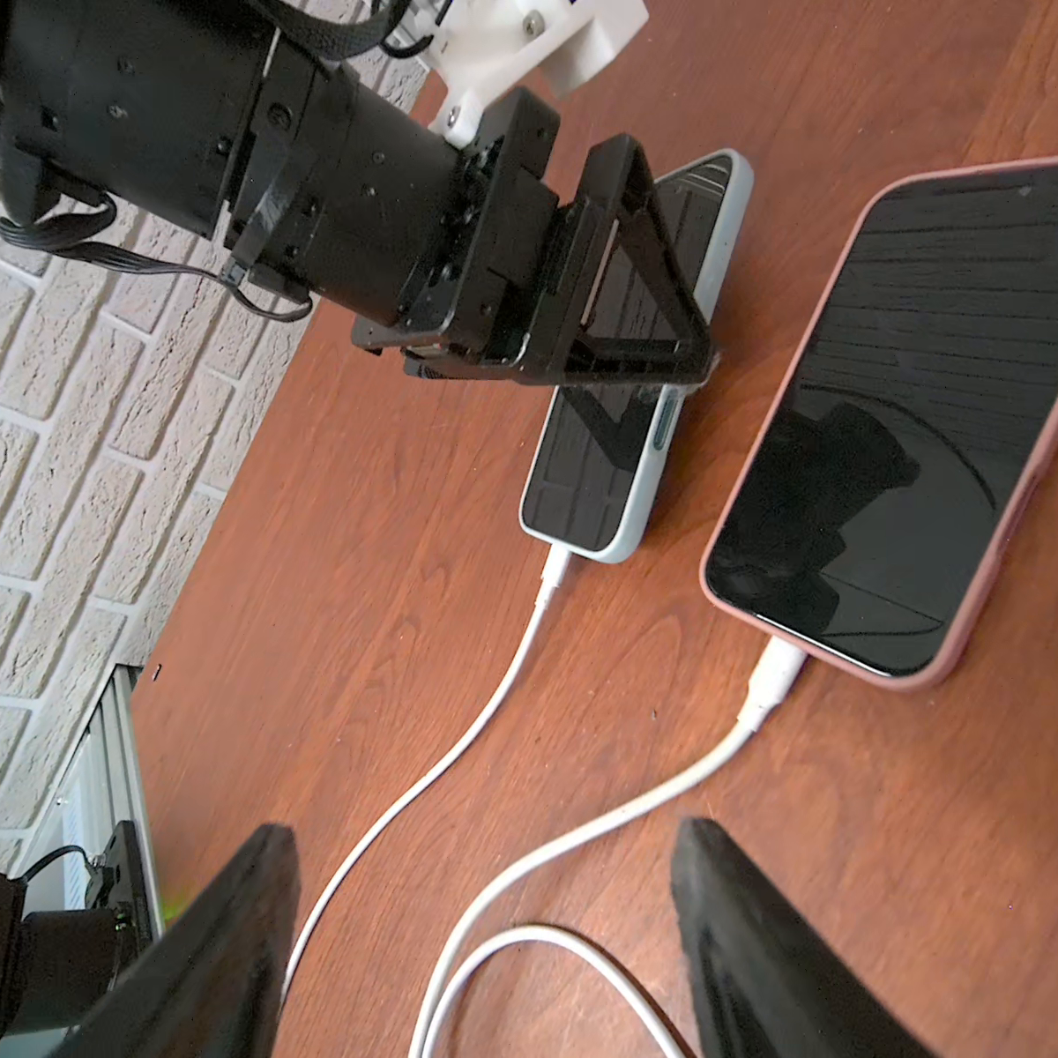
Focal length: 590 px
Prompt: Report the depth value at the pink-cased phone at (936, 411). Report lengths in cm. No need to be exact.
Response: It's 17 cm away.

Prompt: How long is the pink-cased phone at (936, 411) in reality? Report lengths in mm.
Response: I make the pink-cased phone at (936, 411) about 153 mm.

